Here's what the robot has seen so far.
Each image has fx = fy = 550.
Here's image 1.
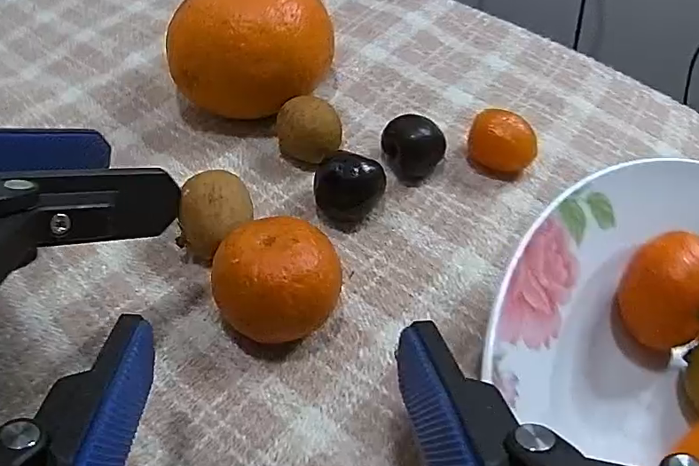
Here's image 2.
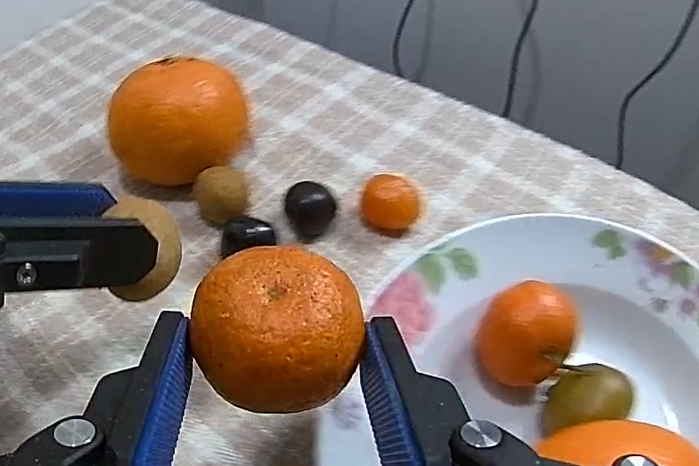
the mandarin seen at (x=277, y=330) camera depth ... 10.5 centimeters
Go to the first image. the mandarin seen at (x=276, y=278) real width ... 3.9 centimeters
